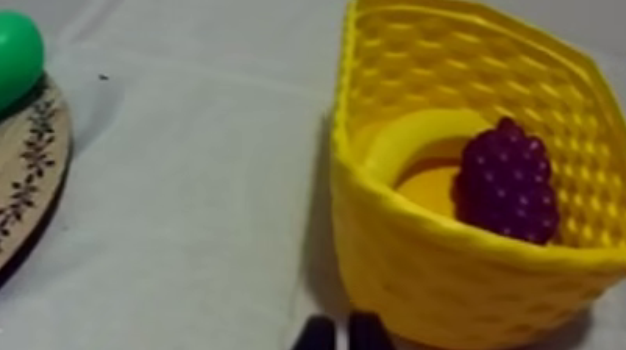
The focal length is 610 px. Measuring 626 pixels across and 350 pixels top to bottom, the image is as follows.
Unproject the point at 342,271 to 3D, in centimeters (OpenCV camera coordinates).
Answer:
(1.5, 5.0, 31.6)

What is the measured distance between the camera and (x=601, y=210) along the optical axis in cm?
33.7

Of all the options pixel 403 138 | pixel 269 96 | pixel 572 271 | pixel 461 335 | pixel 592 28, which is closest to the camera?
pixel 572 271

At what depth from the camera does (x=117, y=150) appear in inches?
15.24

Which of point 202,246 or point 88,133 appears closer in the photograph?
point 202,246

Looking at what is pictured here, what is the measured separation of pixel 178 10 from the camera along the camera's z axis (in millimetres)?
528

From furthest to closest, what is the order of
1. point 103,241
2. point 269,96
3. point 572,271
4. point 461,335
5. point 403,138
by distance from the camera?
point 269,96 → point 403,138 → point 103,241 → point 461,335 → point 572,271

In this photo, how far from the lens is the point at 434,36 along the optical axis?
40.6 cm

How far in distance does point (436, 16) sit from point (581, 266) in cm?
21.7

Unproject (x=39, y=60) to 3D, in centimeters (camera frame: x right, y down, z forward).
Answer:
(-18.8, -7.9, 38.1)

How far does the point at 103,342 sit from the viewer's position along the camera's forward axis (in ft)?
0.94

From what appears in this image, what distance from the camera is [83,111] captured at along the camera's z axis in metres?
0.41

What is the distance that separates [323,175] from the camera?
15.77 inches

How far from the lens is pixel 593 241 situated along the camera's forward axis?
33.3cm

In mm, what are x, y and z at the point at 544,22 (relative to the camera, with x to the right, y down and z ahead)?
(254, -172, 628)

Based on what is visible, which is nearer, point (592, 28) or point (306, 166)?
point (306, 166)

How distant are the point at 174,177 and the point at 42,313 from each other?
0.12 meters

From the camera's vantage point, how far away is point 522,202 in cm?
35.4

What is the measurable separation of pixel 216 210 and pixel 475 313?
16.8 centimetres

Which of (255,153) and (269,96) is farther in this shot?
(269,96)

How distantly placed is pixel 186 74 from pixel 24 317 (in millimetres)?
237

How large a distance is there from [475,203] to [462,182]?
0.02m

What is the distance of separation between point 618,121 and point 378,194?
196mm
